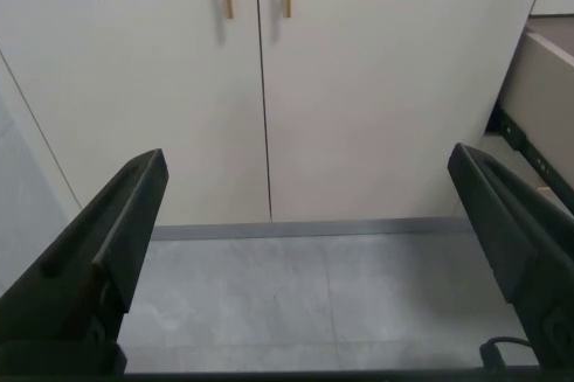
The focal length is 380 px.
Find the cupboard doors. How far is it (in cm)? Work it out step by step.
Location: (378, 78)
Endpoints: (265, 91), (496, 91)
Span in the image = 496 - 265 = 231 px
Actual span ≈ 40.9 cm
Distance from the camera = focal length * actual span / span in the image = 380 * 40.9 / 231 = 67.3 cm
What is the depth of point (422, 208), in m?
0.87
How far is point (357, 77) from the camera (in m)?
0.64
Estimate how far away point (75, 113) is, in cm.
65.8
